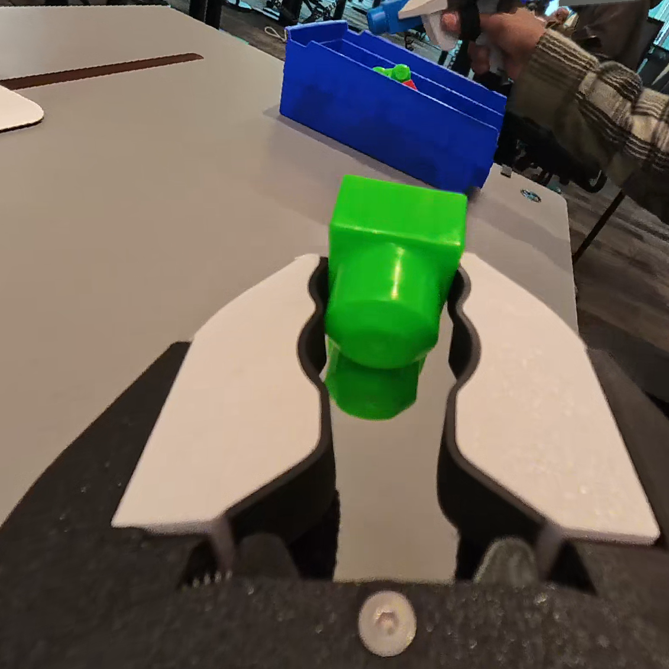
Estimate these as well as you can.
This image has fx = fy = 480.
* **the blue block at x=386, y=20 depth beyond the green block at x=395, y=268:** 41.1 centimeters.
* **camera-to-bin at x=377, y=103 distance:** 55.4 centimeters.
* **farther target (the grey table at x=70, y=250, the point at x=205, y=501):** The grey table at x=70, y=250.
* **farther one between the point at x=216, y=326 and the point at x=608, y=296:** The point at x=608, y=296.
